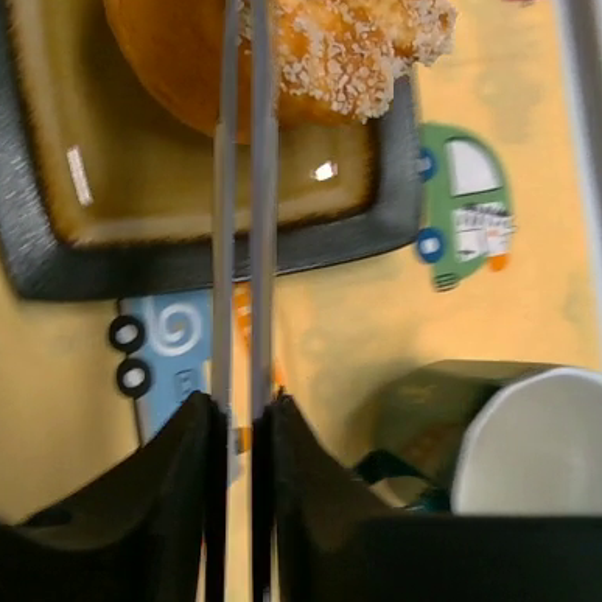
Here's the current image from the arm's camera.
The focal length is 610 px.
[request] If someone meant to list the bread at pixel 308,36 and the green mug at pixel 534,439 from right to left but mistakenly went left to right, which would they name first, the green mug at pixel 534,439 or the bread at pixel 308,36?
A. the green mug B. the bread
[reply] B
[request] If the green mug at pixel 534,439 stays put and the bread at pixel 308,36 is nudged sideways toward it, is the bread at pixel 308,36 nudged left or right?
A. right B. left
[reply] A
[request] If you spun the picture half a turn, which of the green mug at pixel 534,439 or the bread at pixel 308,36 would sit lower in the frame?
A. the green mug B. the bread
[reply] B
